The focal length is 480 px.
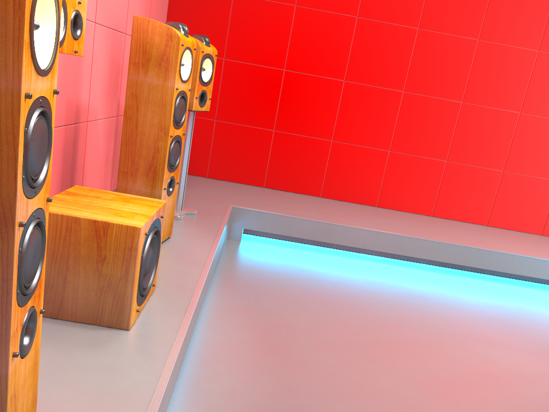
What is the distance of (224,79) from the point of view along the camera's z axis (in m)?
3.91

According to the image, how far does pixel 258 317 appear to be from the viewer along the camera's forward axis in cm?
234

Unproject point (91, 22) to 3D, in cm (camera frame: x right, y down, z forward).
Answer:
(-91, -91, 235)

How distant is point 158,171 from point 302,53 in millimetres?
2114

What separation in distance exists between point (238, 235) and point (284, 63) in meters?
1.50

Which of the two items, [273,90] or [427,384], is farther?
[273,90]

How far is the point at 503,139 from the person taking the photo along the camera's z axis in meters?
4.02

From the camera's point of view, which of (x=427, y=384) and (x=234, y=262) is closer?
(x=427, y=384)

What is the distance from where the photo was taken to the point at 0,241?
0.79m

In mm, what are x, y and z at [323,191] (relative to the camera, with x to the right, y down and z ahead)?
(422, -124, 4137)

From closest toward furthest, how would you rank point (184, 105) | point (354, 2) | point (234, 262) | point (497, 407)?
point (497, 407), point (184, 105), point (234, 262), point (354, 2)

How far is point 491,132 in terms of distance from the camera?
4008mm

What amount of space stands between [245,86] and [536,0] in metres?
2.40

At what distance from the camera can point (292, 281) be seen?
9.37 feet

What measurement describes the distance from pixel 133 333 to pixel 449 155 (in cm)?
329

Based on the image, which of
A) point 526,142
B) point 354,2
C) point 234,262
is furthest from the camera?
point 526,142

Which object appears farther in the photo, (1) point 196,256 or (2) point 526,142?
(2) point 526,142

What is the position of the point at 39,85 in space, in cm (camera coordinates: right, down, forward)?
(-40, -21, 81)

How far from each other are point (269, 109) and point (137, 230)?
2.67 m

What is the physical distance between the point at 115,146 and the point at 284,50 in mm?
1621

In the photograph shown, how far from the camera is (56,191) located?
2.28 m

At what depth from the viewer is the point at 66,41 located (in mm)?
1603

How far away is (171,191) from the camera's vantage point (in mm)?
2348
